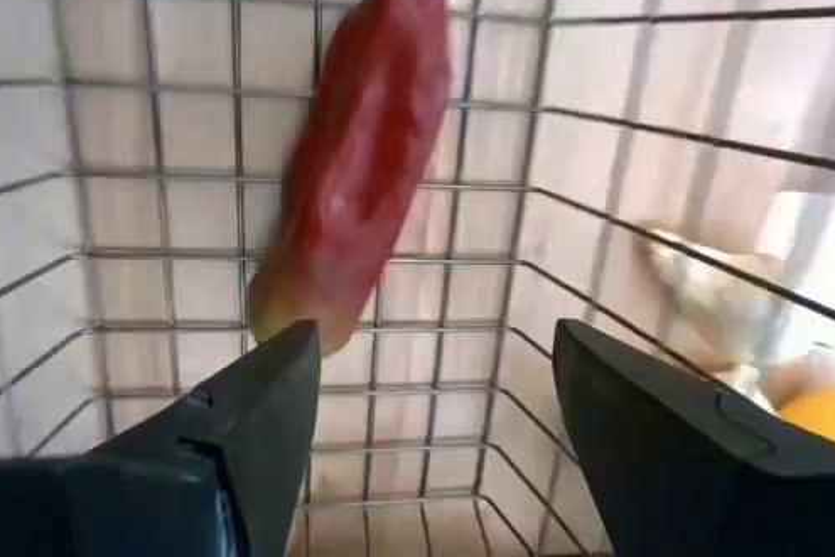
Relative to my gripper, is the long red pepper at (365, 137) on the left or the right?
left
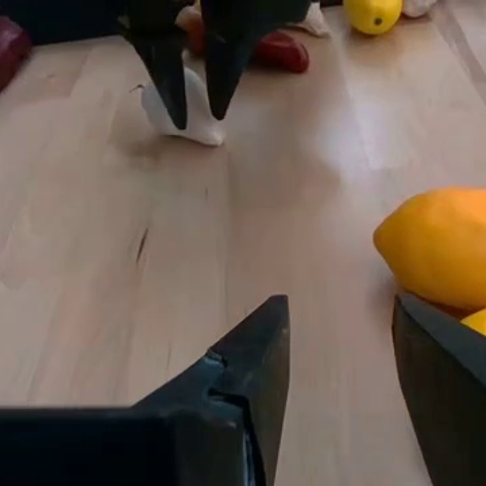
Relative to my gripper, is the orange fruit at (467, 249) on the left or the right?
right
